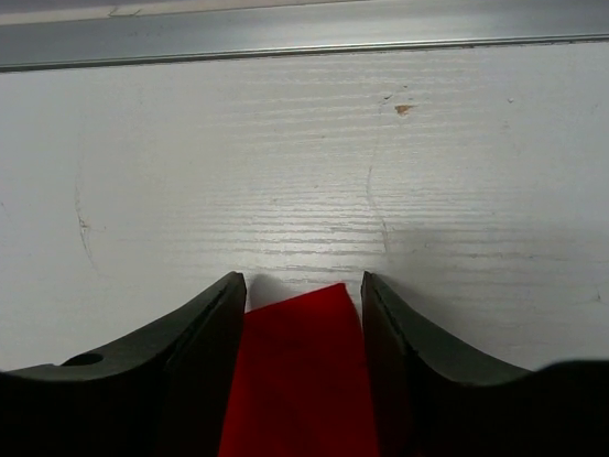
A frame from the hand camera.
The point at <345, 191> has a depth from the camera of 16 cm.
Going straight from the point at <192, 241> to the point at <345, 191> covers 6 cm.
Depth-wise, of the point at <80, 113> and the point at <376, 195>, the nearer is the point at <376, 195>.
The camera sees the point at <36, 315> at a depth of 18 cm.
